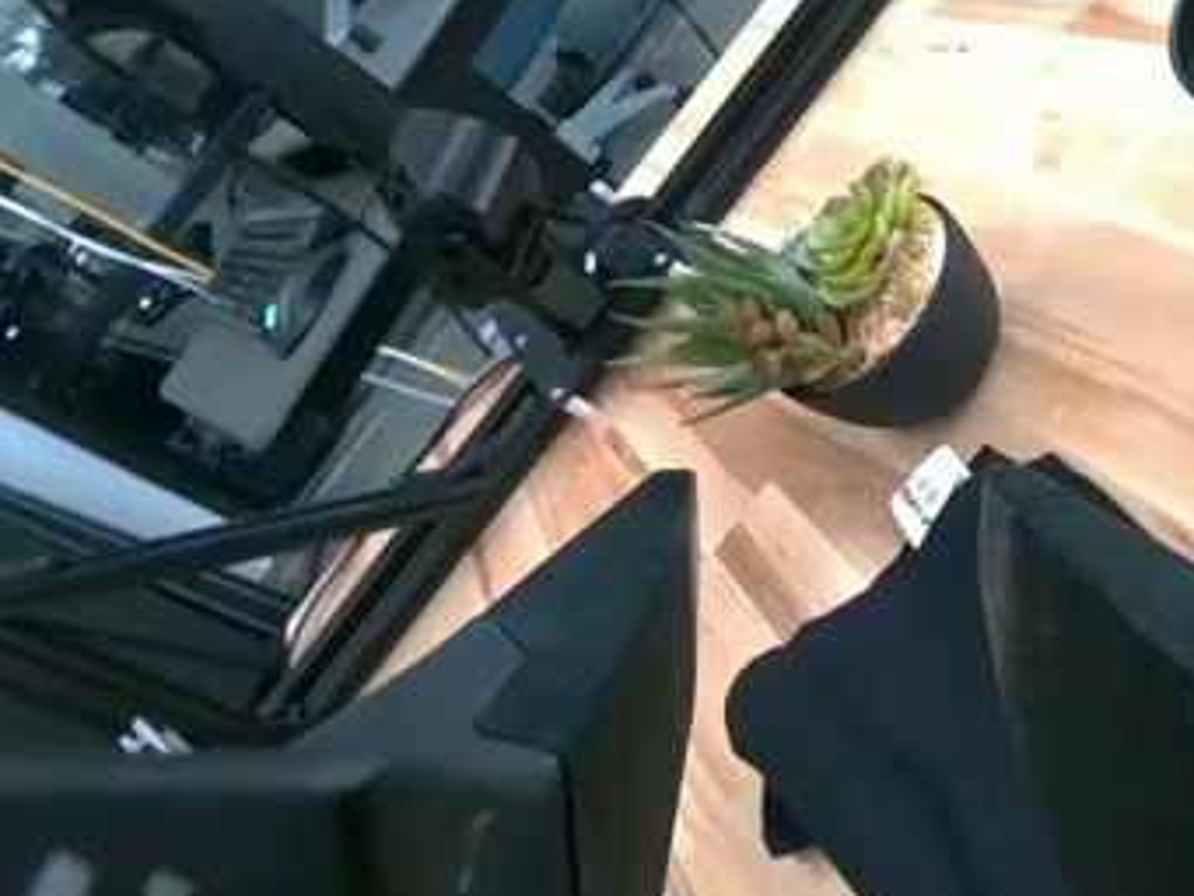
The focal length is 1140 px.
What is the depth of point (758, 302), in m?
0.450
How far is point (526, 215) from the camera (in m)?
0.727
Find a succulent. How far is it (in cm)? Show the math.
Location: (761, 341)
Endpoints: (688, 390), (778, 253)
Apparent size = √((778 − 688)² + (390 − 253)²) = 164 px
Physical size ≈ 6.7 cm
Depth = focal length × physical size / apparent size = 1140 × 6.7 / 164 = 46.6 cm
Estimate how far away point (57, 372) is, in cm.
335.3
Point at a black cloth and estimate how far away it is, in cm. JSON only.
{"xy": [859, 708], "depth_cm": 39.6}
